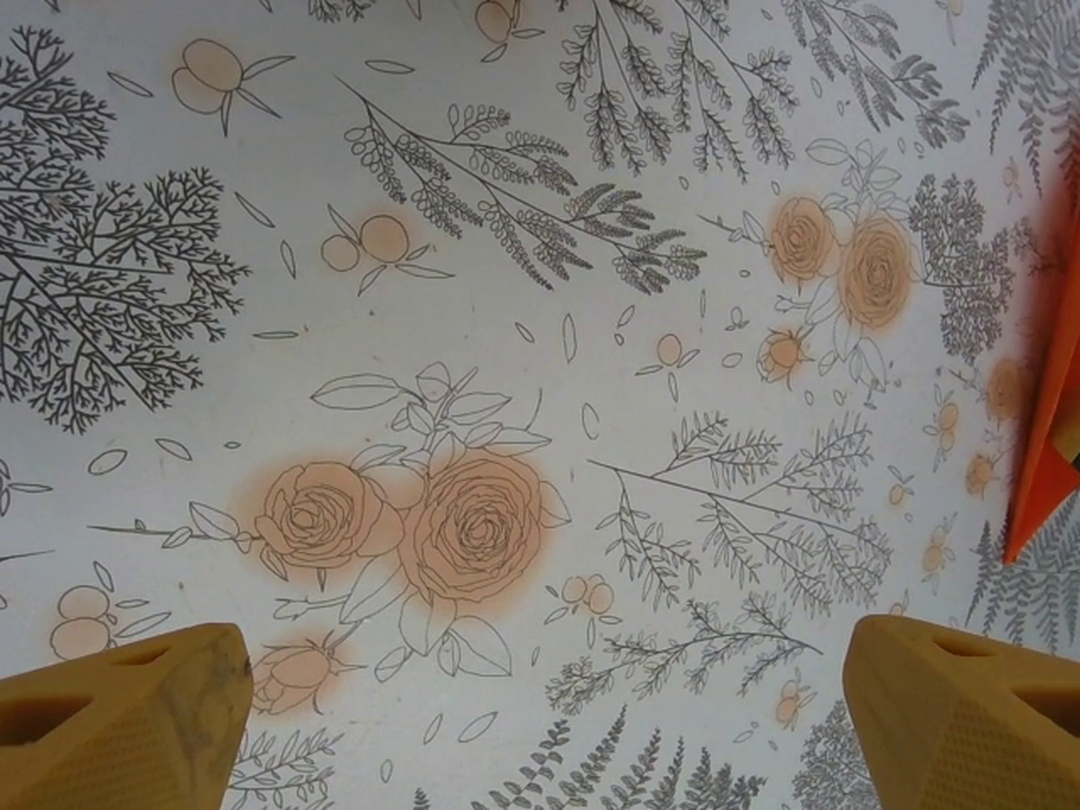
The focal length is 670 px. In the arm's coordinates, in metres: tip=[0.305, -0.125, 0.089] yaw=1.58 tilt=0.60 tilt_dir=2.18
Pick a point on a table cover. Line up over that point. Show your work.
Table cover: at (507, 253)
Where the gripper would land: (385, 515)
Error right in the image: about 0.035 m
Error up in the image: about 0.065 m
Image right, in the arm's axes = (cos(yaw), sin(yaw)) = (cos(1.58), sin(1.58)) = (-0.009, 1.000)
Image up, in the arm's axes = (-sin(yaw), cos(yaw)) = (-1.000, -0.009)
Move = error right * image right + error up * image up = 0.035 * (-0.009, 1.000) + 0.065 * (-1.000, -0.009) = (-0.065, 0.034) m
Goal = tip + move = (0.305, -0.125) + (-0.065, 0.034) = (0.240, -0.091) m
Length of the move = sqrt((-0.065)^2 + 0.034^2) = 0.073 m
Already lined up (within 0.02 m)? 0.073 >= 0.02, so no
